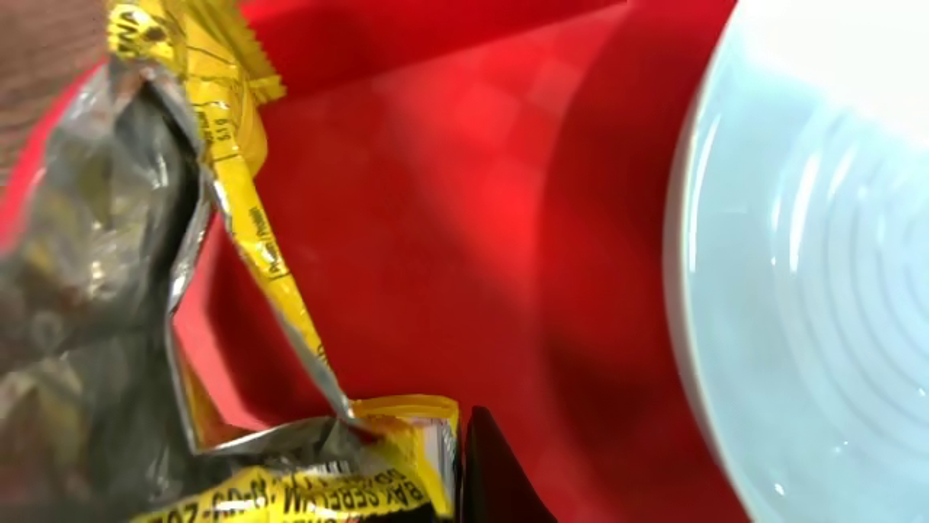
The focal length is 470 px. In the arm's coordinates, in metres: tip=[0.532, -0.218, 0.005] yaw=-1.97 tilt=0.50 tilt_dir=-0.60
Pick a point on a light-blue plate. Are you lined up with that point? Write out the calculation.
Light-blue plate: pixel (799, 231)
Where the gripper would land: (456, 414)
Gap right in the image ≈ 0.078 m
Gap up in the image ≈ 0.042 m
Image right, in the arm's axes = (cos(yaw), sin(yaw)) = (cos(-1.97), sin(-1.97)) = (-0.389, -0.921)
Image up, in the arm's axes = (-sin(yaw), cos(yaw)) = (0.921, -0.389)
Move = gap right × image right + gap up × image up = 0.078 × (-0.389, -0.921) + 0.042 × (0.921, -0.389) = (0.008, -0.088) m
New position = tip + move = (0.532, -0.218) + (0.008, -0.088) = (0.540, -0.306) m
Distance to move = √(0.008² + (-0.088)²) = 0.088 m
Lined up (within 0.02 m)? 0.088 ≥ 0.02, so no
